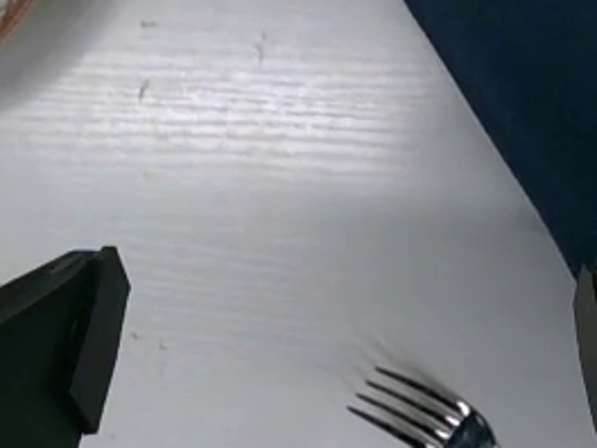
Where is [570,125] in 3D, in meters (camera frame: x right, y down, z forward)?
(0.095, -0.034, 0.300)

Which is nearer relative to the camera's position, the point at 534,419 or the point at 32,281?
the point at 32,281

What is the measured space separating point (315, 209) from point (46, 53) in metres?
0.12

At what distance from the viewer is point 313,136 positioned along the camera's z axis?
34.7 centimetres

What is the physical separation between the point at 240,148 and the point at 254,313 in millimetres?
66

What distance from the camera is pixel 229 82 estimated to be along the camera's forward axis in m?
0.35

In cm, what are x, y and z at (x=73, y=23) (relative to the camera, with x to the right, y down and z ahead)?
(-8.9, -8.0, 35.9)

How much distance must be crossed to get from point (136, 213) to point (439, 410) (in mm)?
143

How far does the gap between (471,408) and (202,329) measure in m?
0.11

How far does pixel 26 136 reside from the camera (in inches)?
14.43

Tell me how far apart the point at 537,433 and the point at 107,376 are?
0.773ft

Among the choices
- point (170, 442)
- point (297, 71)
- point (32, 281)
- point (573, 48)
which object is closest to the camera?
point (32, 281)

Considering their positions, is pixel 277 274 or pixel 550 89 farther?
pixel 277 274

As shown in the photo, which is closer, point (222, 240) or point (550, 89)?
point (550, 89)

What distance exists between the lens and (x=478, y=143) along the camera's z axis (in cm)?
33.8

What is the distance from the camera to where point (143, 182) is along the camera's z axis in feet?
1.18

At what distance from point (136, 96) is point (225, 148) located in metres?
0.04

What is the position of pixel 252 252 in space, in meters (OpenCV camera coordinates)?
(-0.018, 0.011, 0.356)

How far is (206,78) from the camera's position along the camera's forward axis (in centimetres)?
35.2

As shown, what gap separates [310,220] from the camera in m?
0.35

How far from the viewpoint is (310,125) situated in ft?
1.14

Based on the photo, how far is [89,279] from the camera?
14.7 centimetres

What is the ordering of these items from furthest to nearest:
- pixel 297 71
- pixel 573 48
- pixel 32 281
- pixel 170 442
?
pixel 170 442
pixel 297 71
pixel 573 48
pixel 32 281
